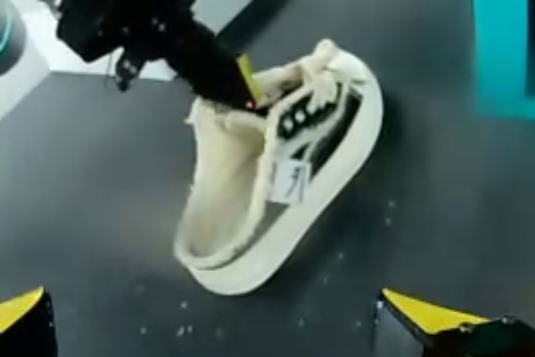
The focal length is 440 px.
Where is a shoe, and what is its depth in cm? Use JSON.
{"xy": [271, 168], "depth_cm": 31.4}
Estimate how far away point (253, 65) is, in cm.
56.7
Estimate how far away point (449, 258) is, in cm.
27.6
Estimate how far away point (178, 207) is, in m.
0.424
